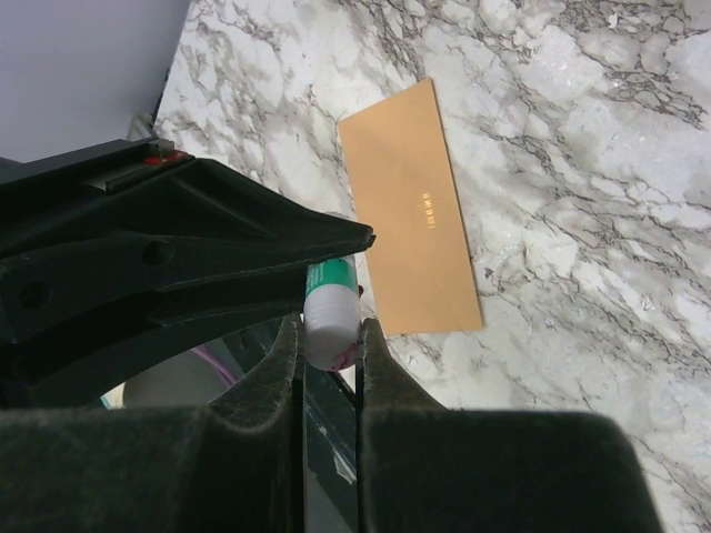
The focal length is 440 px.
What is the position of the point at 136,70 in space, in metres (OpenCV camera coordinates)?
(-0.325, -0.291, 0.628)

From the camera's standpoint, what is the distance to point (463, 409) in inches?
15.48

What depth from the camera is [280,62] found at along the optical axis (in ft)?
1.573

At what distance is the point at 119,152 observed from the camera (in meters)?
0.157

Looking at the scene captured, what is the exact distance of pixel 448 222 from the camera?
1.257ft

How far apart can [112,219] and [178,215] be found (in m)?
0.030

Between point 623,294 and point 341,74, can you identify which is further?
point 341,74

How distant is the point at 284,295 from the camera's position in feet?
0.543

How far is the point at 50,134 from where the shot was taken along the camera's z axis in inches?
24.47

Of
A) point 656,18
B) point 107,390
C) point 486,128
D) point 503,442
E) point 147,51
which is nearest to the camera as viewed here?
point 503,442

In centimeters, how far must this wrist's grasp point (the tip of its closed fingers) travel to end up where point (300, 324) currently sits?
2.1

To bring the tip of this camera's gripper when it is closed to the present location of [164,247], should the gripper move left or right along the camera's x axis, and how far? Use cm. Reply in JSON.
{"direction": "left", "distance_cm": 5.3}

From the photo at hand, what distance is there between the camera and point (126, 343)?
13.7cm

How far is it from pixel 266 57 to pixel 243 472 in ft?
1.719

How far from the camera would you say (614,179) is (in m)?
0.303

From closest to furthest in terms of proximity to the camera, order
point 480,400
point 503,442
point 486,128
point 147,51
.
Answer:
1. point 503,442
2. point 486,128
3. point 480,400
4. point 147,51

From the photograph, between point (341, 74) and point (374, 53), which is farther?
point (341, 74)

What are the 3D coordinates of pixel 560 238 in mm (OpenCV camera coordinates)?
(154, -24, 331)

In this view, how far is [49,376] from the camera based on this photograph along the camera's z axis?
12.0 cm

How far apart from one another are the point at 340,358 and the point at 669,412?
0.947 ft

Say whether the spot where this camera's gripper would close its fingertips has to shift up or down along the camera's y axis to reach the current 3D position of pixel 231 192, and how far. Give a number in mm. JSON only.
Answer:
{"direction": "up", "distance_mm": 51}

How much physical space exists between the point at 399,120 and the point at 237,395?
0.359 m

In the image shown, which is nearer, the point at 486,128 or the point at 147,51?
the point at 486,128

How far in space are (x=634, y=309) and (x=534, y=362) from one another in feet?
0.283

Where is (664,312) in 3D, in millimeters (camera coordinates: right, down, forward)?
(211, 30, 296)

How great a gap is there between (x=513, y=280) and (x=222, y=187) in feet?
0.851

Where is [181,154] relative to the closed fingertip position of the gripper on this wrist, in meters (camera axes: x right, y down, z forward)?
(-0.067, -0.067, 0.030)
